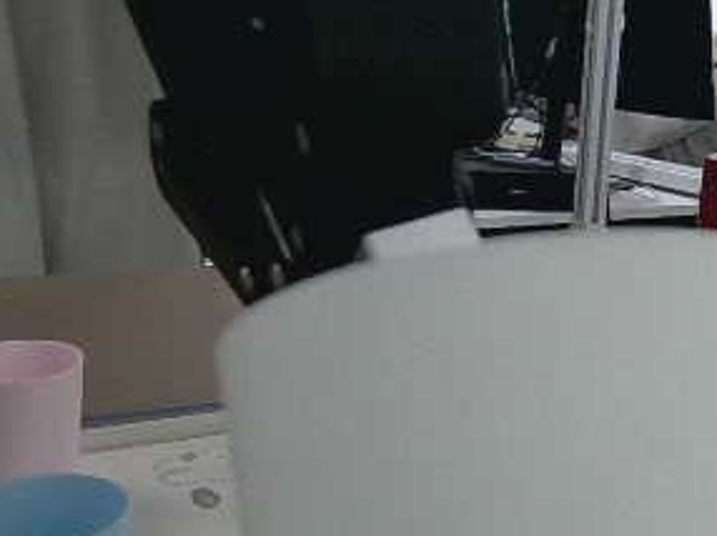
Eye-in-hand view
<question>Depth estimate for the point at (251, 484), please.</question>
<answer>15 cm.</answer>
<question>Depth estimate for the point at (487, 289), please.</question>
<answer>13 cm.</answer>
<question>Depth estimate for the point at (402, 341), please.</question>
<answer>13 cm.</answer>
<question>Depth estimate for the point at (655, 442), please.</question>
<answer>13 cm.</answer>
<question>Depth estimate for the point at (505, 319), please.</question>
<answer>13 cm.</answer>
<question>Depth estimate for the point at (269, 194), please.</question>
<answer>22 cm.</answer>
